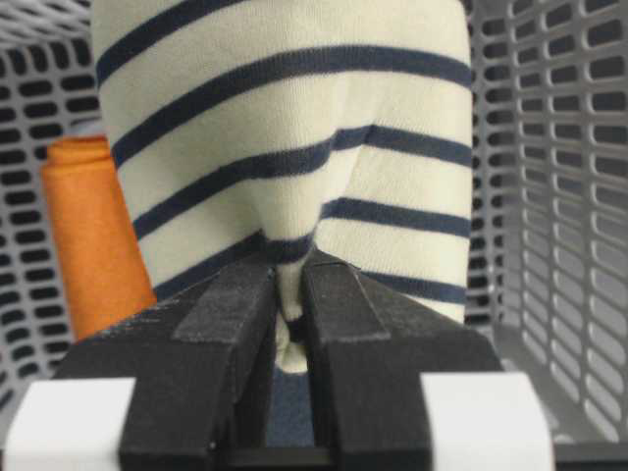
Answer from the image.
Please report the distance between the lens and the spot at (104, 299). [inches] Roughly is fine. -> ~13 in
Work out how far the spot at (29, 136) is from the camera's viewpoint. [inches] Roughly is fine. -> ~16 in
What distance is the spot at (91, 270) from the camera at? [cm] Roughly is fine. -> ~33 cm
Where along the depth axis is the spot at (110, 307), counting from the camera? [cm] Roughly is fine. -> ~33 cm
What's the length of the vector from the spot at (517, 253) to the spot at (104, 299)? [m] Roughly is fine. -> ~0.28 m
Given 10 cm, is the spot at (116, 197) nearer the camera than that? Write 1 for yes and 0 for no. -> 0
